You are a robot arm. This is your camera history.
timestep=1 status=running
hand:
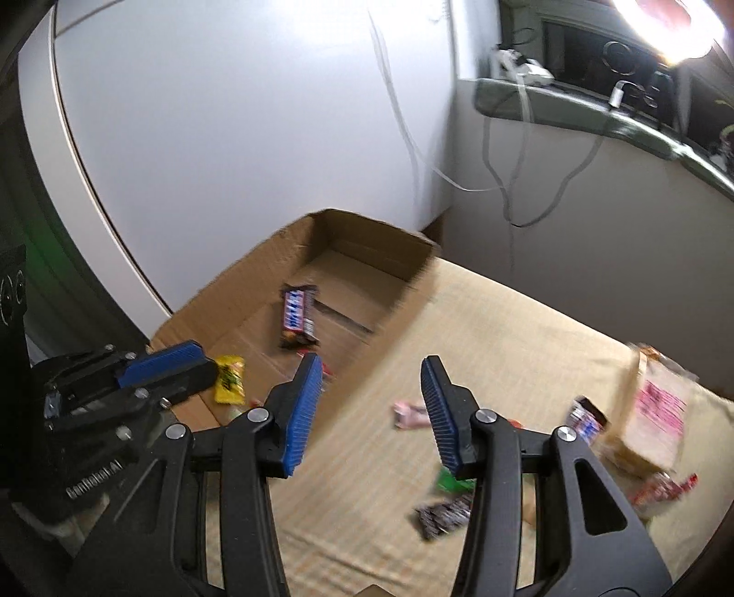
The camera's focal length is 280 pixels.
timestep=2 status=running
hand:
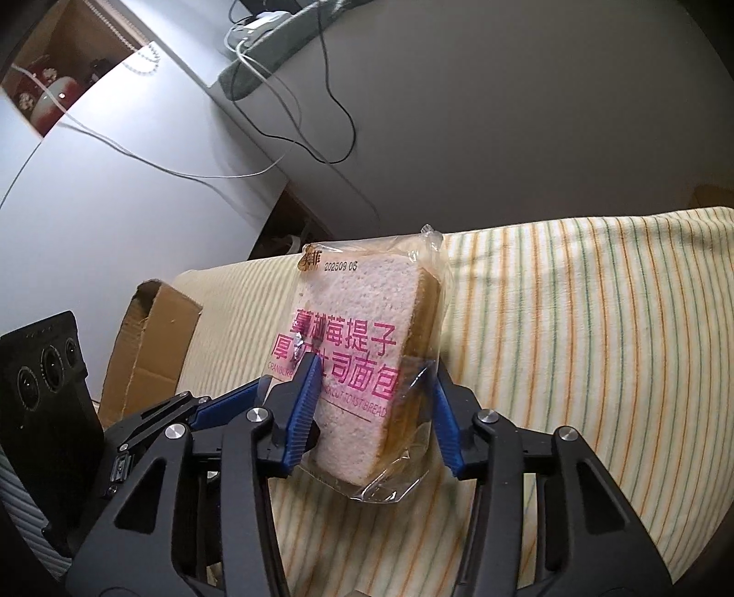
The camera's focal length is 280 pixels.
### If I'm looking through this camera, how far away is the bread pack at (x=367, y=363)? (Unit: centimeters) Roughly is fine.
11

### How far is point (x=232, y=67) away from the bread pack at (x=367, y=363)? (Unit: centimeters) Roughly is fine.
57

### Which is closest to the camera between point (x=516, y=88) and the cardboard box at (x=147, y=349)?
cardboard box at (x=147, y=349)

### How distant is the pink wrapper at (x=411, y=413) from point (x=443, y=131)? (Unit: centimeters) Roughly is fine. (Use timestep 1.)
54

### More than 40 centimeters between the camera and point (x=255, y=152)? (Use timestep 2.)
yep

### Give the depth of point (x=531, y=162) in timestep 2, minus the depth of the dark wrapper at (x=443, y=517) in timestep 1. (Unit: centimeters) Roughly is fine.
27

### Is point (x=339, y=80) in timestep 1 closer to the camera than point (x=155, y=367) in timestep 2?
nope

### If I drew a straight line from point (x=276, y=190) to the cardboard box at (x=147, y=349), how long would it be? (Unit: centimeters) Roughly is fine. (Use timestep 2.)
49

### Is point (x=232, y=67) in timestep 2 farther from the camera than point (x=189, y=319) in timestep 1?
yep

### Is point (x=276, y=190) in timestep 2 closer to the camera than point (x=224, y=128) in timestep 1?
nope

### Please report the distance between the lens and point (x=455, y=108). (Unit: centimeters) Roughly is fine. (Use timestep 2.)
37

